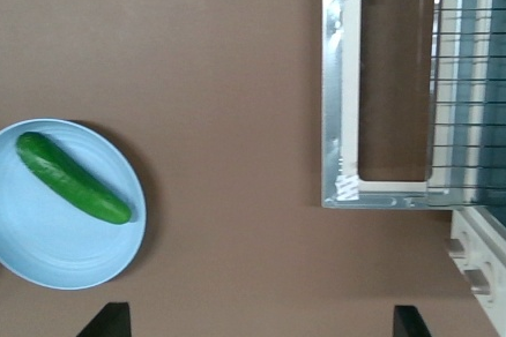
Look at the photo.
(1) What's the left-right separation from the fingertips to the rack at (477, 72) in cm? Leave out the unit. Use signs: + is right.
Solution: 20.1
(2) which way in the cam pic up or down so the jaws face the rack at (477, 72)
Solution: up
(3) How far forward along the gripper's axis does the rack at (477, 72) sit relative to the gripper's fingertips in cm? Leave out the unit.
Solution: 33.9
